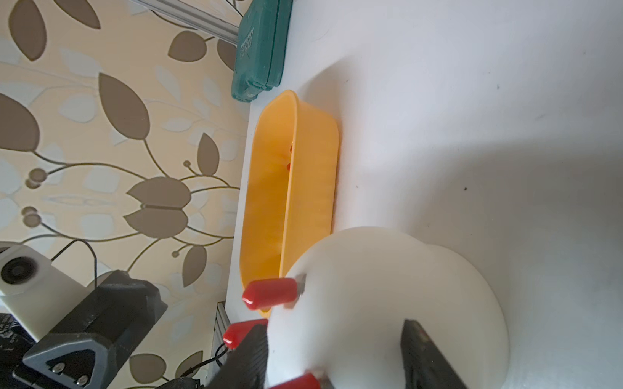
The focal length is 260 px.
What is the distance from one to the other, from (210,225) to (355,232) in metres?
0.724

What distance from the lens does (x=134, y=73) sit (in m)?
0.660

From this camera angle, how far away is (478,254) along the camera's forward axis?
0.155m

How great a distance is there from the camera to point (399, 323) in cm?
9.6

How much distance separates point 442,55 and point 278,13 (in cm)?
41.0

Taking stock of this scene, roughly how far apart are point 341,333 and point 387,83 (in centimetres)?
21.9

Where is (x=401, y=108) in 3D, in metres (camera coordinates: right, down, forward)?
(0.083, -0.073, 0.226)

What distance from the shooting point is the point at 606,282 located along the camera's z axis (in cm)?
10.5

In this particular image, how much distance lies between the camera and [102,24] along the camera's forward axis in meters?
0.626

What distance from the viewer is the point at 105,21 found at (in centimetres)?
62.7

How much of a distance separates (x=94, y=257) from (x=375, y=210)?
2.379 ft

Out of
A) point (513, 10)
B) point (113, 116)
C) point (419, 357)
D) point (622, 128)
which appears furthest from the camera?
point (113, 116)

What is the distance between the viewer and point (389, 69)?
243 millimetres

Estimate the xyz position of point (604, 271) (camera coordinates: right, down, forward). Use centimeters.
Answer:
(13.4, 3.3, 10.6)

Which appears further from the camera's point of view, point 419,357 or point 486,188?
point 486,188

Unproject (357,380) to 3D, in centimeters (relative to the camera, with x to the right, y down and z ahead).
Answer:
(1.7, 6.3, 9.2)

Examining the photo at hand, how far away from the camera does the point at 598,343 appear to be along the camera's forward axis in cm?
10.6

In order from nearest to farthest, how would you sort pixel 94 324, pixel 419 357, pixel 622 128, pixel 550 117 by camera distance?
pixel 419 357 → pixel 622 128 → pixel 550 117 → pixel 94 324

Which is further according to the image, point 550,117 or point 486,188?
point 486,188

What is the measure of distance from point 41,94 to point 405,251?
0.810 meters

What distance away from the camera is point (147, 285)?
1.002ft

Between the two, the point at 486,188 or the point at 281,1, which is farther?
the point at 281,1

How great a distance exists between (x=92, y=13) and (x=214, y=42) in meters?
0.253
